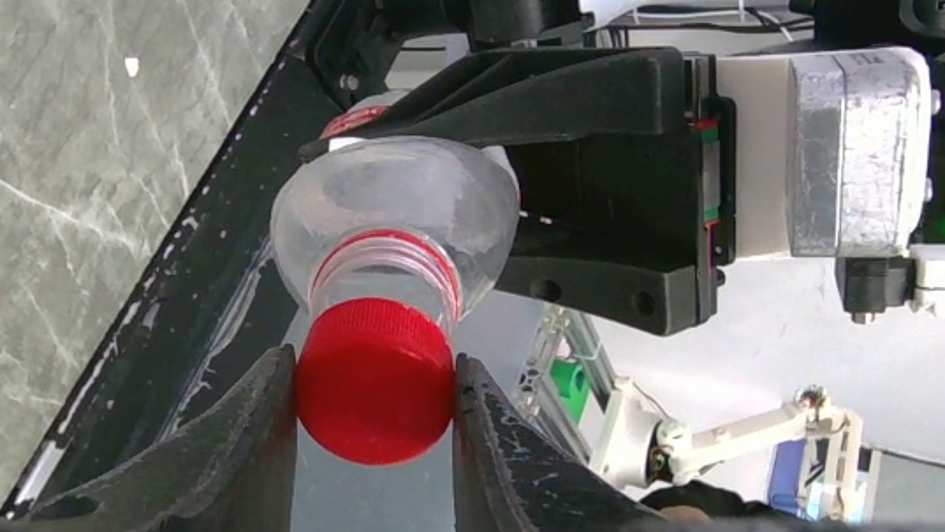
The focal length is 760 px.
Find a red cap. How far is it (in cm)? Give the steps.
Pixel: (375, 395)
Opposite edges: (375, 298), (375, 464)
Size in the image = 464 − 298 = 166 px
Physical size ≈ 3.1 cm
Depth = focal length × physical size / size in the image = 760 × 3.1 / 166 = 14.2 cm
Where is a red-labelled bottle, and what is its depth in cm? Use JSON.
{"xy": [396, 214], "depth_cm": 20.0}
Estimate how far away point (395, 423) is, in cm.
14.0
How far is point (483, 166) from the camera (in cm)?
22.7
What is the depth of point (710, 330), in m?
2.028
